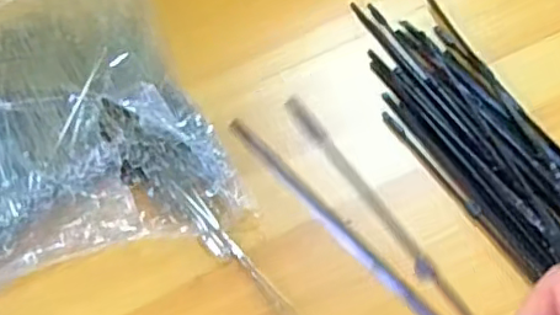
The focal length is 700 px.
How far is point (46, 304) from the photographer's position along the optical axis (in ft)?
1.34

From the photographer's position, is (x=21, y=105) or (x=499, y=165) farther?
(x=21, y=105)

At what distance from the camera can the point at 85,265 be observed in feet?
1.36

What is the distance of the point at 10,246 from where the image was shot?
0.41m

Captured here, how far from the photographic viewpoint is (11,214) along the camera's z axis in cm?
42.5

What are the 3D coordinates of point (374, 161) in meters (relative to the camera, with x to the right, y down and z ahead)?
(0.060, 0.003, 0.436)

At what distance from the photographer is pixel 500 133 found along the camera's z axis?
0.41 meters

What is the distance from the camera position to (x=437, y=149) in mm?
424

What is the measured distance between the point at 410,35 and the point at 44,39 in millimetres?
263

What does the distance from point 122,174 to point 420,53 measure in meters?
0.21

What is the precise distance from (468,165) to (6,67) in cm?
32.0

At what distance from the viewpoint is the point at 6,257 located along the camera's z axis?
16.17 inches

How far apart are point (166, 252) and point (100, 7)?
22.2 centimetres

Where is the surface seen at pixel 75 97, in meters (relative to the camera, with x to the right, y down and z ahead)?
(-0.133, -0.039, 0.467)

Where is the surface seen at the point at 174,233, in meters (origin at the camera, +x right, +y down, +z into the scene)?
(-0.062, 0.045, 0.420)

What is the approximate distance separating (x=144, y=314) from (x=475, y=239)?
19.3 centimetres

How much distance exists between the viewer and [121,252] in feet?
1.36

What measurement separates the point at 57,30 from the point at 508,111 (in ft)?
1.07

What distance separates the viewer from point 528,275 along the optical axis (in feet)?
1.22
